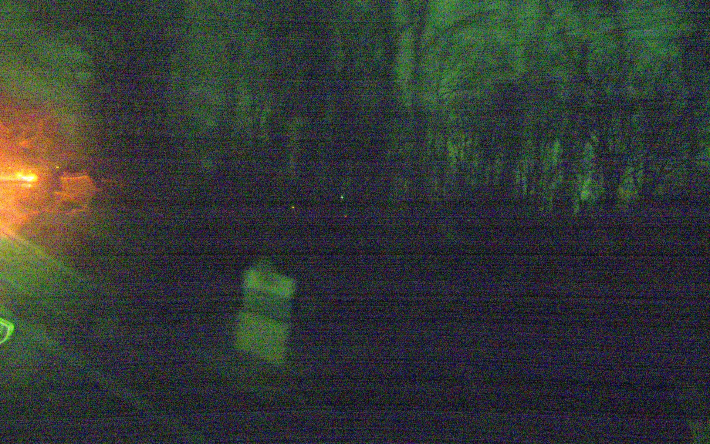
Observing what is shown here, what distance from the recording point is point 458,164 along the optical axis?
19.7m

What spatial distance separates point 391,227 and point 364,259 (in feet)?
3.21

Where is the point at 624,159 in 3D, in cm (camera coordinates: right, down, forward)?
(410, -107, 560)

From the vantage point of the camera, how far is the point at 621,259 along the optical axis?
5801 mm

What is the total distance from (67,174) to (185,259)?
16816 mm

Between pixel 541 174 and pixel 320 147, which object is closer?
pixel 320 147

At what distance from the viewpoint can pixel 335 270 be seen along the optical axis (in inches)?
277

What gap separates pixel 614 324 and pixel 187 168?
33.9ft

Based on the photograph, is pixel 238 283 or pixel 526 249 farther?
pixel 526 249

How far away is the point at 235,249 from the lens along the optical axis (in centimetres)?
806

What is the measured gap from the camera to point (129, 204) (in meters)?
12.0

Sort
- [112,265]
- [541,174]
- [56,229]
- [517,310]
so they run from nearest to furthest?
[517,310], [112,265], [56,229], [541,174]

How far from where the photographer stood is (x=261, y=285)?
7293mm

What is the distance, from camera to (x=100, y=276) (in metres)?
7.13

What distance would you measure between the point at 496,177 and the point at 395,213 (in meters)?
12.2

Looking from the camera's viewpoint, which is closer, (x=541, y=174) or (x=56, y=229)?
(x=56, y=229)

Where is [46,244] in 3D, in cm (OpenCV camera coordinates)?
(-825, 32, 969)

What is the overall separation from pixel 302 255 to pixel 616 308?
5444mm

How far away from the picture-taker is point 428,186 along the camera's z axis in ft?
24.3

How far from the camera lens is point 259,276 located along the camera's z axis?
762 centimetres

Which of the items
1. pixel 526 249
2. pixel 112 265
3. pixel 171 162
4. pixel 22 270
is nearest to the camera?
pixel 22 270

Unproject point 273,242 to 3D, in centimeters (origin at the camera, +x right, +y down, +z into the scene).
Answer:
(-181, 22, 792)

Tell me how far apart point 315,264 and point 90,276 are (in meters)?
4.31
